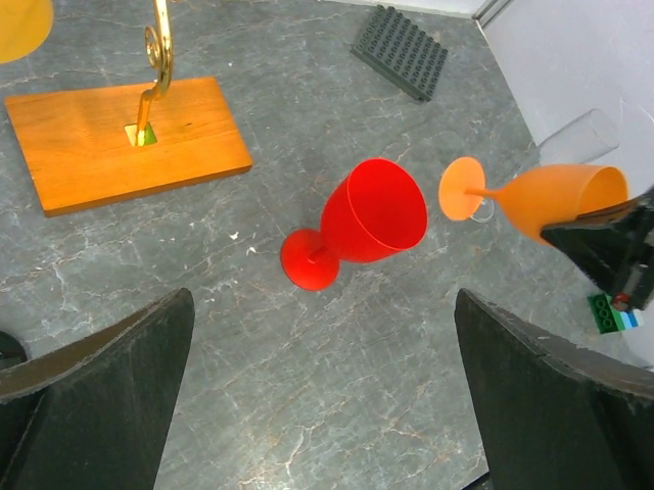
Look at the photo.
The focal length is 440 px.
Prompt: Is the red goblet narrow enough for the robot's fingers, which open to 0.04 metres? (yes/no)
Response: no

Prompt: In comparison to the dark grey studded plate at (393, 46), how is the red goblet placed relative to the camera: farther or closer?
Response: closer

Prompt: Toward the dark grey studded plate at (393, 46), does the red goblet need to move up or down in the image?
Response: up

